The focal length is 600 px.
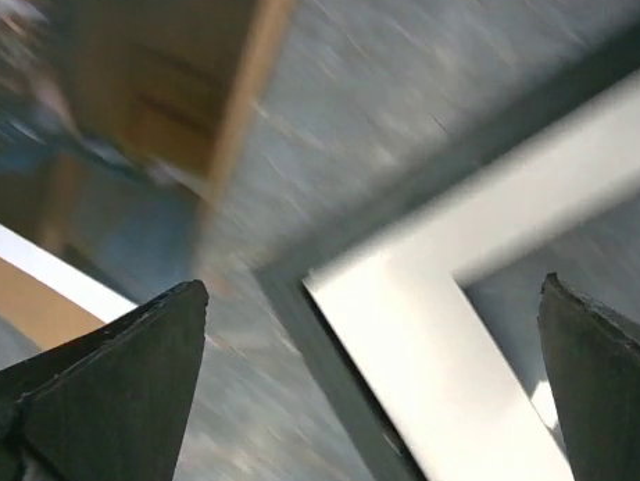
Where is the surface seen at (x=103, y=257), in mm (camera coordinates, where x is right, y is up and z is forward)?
(-99, -8, 288)

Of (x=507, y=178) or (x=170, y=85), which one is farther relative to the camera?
(x=170, y=85)

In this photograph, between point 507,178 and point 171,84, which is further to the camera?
point 171,84

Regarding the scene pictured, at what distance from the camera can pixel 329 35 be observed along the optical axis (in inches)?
8.59

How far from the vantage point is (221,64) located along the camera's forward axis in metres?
0.240

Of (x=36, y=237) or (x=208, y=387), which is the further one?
(x=36, y=237)

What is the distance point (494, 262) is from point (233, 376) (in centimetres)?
12.8

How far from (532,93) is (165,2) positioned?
0.496 ft

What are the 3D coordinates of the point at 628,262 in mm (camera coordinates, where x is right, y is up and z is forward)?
(100, -7, 185)

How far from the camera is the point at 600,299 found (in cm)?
19.1

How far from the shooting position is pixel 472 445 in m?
0.217

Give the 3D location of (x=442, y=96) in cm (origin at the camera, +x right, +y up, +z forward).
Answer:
(4.3, 5.0, 20.4)

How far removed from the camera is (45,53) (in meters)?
0.281

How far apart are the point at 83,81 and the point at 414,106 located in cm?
15.3

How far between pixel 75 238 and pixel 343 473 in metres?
0.163

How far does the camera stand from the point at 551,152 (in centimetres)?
18.3

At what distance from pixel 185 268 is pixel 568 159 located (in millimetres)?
165

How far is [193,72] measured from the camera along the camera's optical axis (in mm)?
247

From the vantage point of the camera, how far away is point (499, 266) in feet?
0.660

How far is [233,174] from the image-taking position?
0.812ft

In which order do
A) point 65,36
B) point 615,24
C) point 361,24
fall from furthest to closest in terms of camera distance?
point 65,36, point 361,24, point 615,24

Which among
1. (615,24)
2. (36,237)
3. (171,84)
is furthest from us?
(36,237)

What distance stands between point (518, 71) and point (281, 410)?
0.166m
